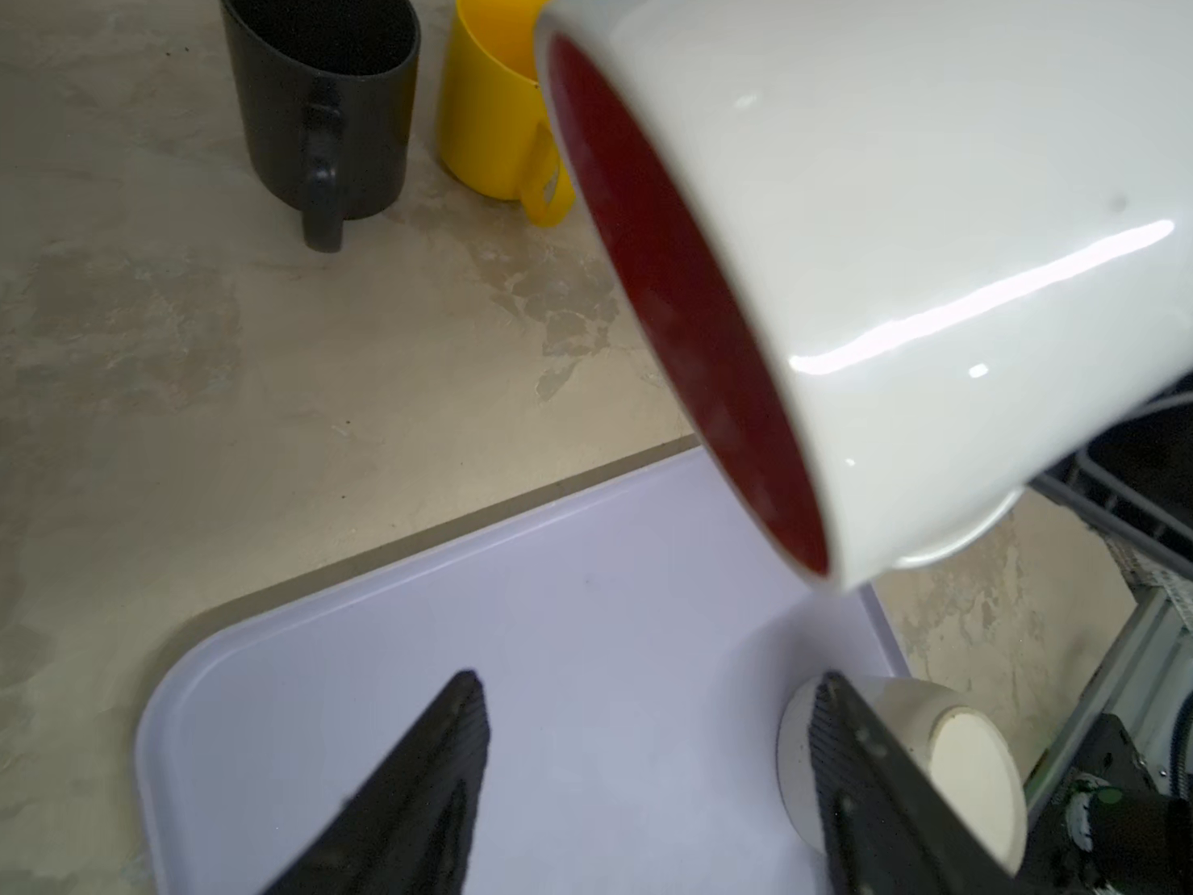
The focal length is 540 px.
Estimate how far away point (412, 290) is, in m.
0.319
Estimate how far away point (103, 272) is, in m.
0.254
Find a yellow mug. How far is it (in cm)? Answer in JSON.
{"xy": [500, 156], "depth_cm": 32.8}
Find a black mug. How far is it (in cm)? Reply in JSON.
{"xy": [323, 32], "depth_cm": 28.8}
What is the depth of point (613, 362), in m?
0.366
